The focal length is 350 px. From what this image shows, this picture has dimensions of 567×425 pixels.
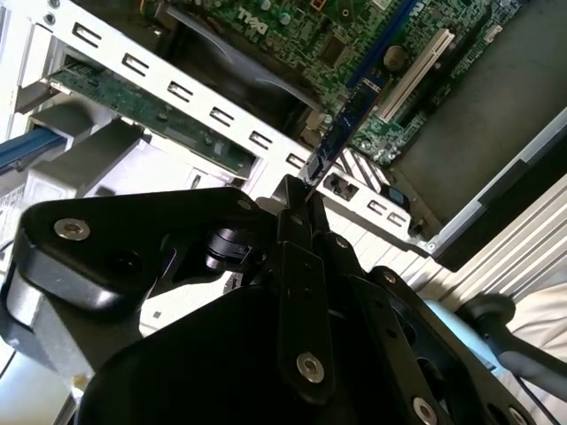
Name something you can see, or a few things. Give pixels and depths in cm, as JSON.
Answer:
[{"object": "ram", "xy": [350, 119], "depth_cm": 14.3}, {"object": "green motherboard", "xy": [354, 36], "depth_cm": 29.5}]

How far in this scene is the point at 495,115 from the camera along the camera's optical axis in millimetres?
259

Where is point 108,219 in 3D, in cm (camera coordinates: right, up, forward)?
(-3.9, -0.2, 7.9)

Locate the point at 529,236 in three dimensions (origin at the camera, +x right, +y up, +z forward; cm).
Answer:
(29.9, -3.0, 42.0)

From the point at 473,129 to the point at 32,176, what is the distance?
0.312 meters

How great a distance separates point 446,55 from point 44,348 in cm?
34.1

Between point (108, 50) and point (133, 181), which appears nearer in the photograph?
point (108, 50)

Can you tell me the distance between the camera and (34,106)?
23.3 cm

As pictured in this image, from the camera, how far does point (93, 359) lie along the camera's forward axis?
6.2cm

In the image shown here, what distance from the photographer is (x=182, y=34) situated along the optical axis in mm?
171

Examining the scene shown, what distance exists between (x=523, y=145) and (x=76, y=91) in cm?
30.6

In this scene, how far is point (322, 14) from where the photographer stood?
0.939 feet

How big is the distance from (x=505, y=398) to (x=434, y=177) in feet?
0.754

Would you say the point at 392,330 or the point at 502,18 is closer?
the point at 392,330

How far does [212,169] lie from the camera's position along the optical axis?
0.287 meters

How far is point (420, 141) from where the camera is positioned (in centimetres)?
33.0

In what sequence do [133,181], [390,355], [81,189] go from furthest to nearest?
[133,181]
[81,189]
[390,355]

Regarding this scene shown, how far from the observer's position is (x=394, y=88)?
31.4 cm
